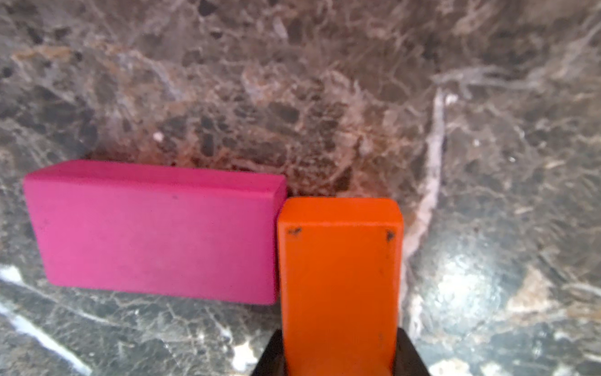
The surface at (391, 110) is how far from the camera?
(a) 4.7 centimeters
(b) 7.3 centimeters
(b) 7.3 centimeters

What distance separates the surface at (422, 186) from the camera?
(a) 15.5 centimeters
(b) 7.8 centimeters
(b) 7.8 centimeters

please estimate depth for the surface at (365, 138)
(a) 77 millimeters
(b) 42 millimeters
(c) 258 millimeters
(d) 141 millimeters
(a) 77 millimeters

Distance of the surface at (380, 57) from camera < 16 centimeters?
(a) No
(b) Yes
(b) Yes

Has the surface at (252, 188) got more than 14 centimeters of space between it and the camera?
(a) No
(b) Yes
(a) No

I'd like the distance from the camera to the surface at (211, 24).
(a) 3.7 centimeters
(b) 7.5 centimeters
(b) 7.5 centimeters

